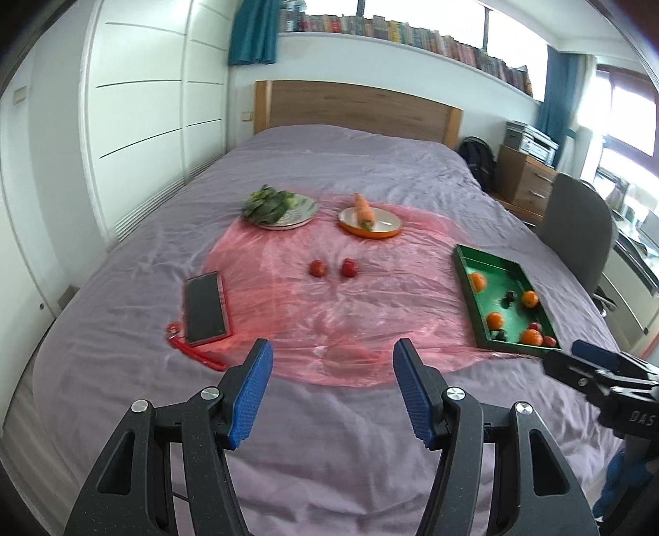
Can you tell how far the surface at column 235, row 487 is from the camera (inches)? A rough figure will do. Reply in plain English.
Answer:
The surface at column 235, row 487 sits 7 inches from the camera.
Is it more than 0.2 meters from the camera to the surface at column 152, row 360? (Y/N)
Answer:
Y
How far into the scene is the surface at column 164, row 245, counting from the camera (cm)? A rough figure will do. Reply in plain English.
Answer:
The surface at column 164, row 245 appears at a camera distance of 50 centimeters.
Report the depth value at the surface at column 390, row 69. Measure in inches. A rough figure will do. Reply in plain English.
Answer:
The estimated depth of the surface at column 390, row 69 from the camera is 52 inches.
